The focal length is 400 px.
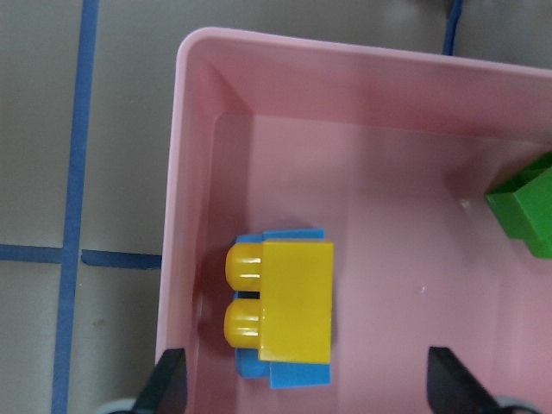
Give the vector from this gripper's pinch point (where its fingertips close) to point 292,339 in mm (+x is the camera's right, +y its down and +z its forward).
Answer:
(-5, 13, 55)

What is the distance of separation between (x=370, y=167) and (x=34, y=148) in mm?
226

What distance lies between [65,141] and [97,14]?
87 millimetres

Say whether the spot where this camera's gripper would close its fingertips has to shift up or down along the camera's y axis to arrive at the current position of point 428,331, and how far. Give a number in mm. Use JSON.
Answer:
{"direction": "down", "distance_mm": 32}

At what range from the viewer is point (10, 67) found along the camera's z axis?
10.16 inches

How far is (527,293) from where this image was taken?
297mm

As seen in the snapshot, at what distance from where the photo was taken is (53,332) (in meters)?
0.261

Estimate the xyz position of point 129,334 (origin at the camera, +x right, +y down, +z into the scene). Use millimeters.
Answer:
(-99, 84, 266)

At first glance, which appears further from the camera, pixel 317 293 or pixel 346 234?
pixel 346 234

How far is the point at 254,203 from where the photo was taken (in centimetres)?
27.5

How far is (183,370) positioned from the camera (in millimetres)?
140

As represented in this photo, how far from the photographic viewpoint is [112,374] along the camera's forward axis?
26.5cm

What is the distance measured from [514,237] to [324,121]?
0.162 metres

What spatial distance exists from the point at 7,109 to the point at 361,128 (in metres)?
0.236

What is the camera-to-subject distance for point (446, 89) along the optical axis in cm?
21.3

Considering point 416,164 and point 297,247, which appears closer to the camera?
point 297,247

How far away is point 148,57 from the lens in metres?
0.268

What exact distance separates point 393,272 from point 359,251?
0.097 feet

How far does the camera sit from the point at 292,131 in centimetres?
27.8

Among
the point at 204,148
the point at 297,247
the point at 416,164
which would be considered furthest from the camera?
the point at 416,164

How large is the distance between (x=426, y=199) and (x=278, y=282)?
138 millimetres

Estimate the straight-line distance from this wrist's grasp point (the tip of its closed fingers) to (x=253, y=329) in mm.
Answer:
63

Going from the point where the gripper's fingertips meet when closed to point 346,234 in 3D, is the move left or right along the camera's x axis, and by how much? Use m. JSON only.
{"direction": "right", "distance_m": 0.036}

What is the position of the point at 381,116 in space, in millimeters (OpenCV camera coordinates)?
(68, -61, 265)

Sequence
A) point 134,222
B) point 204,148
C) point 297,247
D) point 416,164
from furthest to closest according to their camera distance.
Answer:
1. point 416,164
2. point 134,222
3. point 204,148
4. point 297,247

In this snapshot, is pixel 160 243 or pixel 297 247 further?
pixel 160 243

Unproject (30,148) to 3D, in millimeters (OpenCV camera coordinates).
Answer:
(-161, -39, 260)
